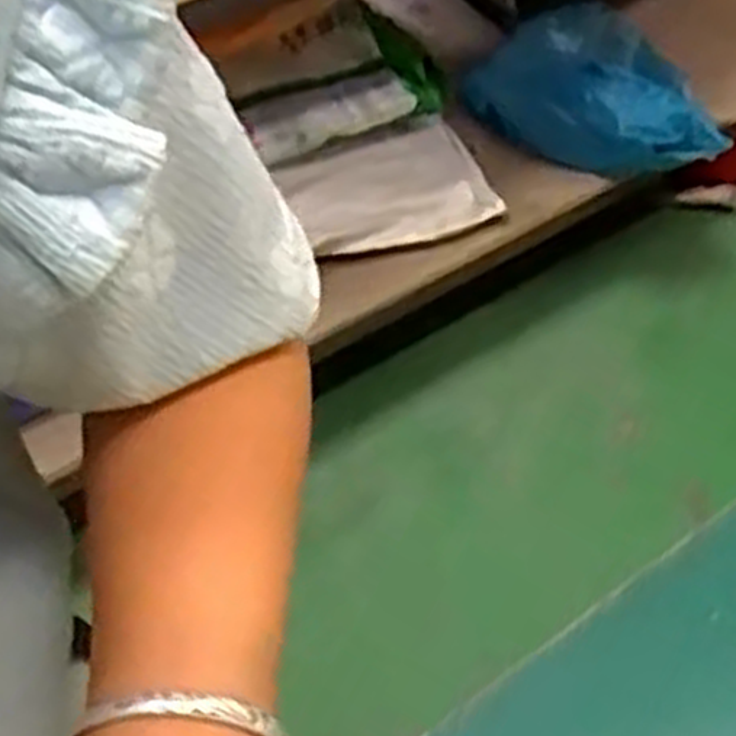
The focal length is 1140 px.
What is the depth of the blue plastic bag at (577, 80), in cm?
122.5
